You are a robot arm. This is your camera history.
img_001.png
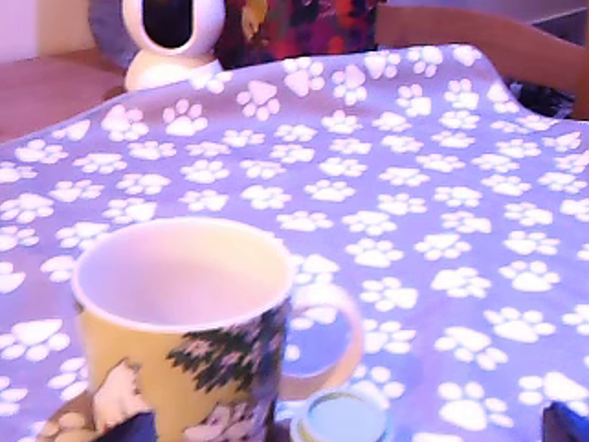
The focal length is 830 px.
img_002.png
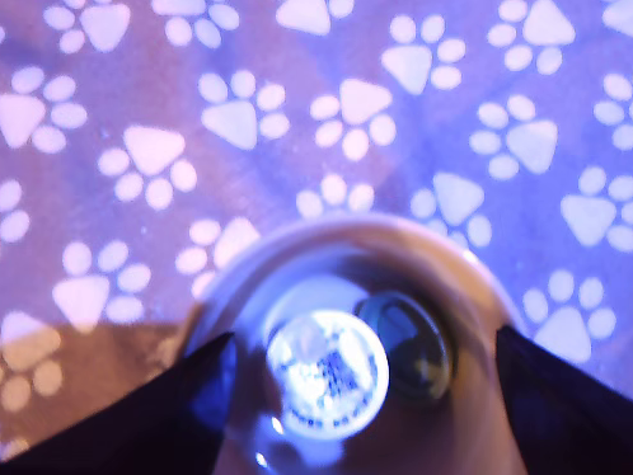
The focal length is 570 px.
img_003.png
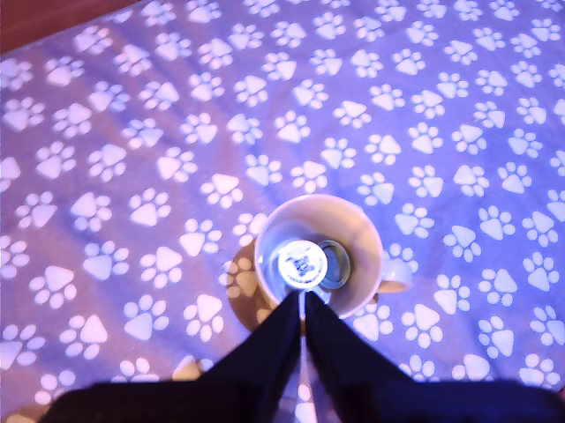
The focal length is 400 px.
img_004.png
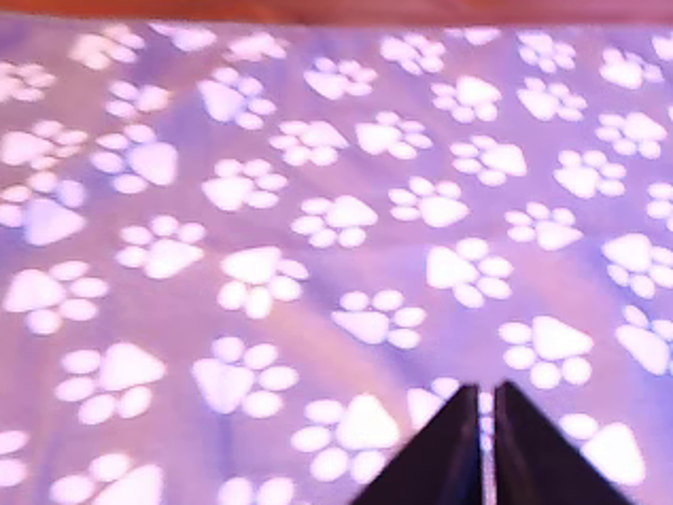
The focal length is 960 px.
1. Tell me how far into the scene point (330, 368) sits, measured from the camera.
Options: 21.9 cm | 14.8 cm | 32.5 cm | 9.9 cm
32.5 cm
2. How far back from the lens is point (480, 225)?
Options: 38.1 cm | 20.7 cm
38.1 cm
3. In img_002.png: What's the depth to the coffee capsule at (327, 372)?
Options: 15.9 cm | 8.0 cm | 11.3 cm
15.9 cm
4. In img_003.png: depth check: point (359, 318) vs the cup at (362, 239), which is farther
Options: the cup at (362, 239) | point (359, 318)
point (359, 318)
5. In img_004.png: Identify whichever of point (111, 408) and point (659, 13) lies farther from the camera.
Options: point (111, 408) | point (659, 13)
point (659, 13)
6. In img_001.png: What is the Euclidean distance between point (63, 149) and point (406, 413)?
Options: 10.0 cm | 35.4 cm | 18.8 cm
35.4 cm
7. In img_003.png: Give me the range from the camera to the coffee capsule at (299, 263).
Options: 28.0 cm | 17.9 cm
28.0 cm
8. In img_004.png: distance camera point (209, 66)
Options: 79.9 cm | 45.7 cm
45.7 cm
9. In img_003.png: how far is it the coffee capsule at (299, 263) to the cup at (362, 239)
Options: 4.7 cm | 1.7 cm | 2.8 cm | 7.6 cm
4.7 cm
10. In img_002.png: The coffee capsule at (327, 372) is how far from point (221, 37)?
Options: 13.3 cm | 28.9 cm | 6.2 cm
13.3 cm
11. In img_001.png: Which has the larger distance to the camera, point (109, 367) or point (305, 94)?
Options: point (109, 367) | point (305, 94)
point (305, 94)
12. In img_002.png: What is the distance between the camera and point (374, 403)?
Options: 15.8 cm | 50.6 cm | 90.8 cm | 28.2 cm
15.8 cm
